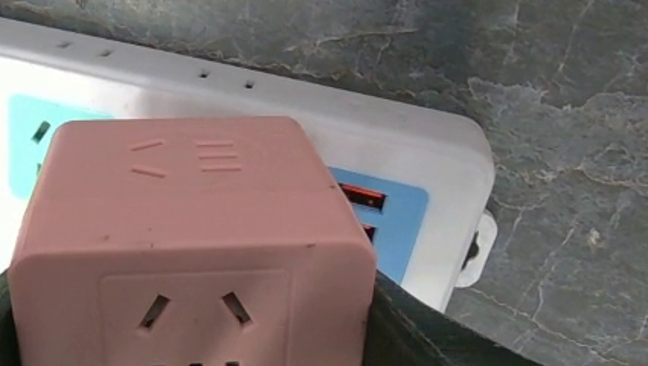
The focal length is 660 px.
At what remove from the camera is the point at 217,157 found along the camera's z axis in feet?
0.423

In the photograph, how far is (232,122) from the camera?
14.7cm

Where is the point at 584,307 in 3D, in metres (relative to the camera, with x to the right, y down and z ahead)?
(0.078, 0.038, 0.218)

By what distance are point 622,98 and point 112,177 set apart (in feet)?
0.456

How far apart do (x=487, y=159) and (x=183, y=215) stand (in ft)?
0.298

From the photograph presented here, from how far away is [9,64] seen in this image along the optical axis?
17.0 cm

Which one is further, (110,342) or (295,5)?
(295,5)

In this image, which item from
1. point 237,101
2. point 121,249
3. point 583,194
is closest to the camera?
point 121,249

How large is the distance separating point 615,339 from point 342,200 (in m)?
0.141

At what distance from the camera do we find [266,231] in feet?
0.345

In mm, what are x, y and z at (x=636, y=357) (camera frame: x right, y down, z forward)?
(95, 54, 224)

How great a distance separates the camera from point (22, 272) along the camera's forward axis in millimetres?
95

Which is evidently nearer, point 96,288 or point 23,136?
point 96,288

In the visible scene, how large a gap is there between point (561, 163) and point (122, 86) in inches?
4.89

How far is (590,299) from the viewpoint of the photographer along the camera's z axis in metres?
0.217

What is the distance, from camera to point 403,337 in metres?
0.100

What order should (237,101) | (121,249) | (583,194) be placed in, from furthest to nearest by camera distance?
(583,194) > (237,101) > (121,249)

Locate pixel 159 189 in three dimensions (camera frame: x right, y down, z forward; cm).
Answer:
(-2.9, 0.1, 11.5)

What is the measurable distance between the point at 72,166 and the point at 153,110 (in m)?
0.055

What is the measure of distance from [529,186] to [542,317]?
0.046 meters

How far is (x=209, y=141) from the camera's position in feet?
0.446

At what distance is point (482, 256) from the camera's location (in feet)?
0.696
